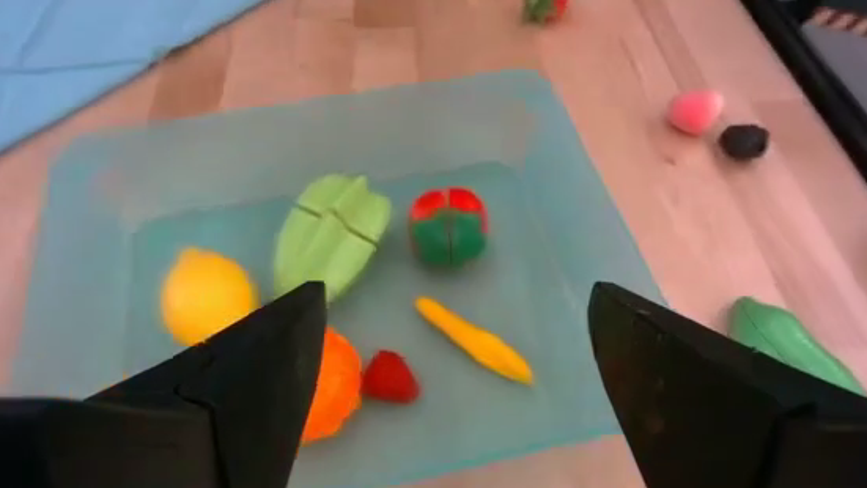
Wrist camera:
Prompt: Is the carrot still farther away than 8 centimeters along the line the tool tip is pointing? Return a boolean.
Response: True

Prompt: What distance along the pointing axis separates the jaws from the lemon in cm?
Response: 10.6 centimeters.

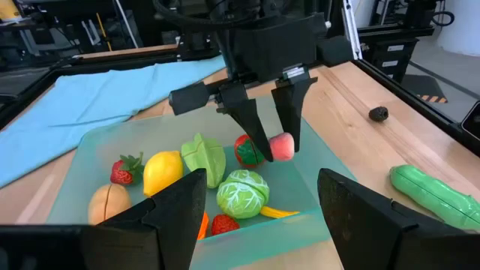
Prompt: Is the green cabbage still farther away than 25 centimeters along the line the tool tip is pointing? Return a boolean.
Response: False

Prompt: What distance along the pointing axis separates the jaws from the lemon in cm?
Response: 14.5 centimeters.

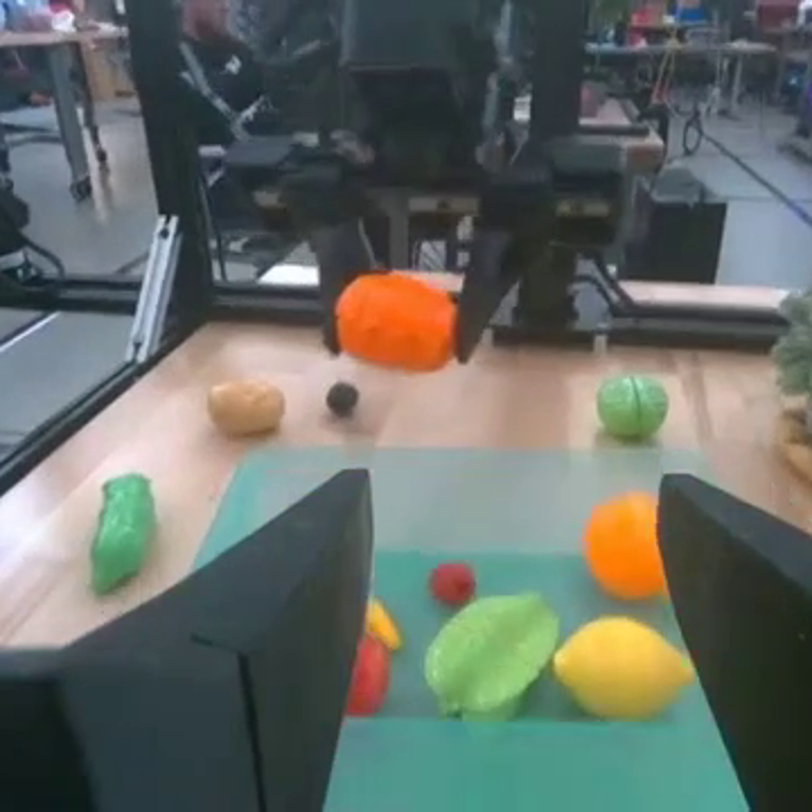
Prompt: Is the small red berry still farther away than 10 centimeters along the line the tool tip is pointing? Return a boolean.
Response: True

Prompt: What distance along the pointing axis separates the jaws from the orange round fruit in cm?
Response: 23.2 centimeters.

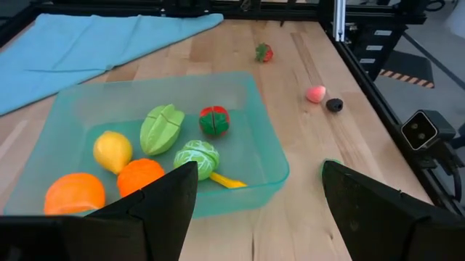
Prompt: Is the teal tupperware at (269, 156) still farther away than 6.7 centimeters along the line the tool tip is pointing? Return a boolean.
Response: True

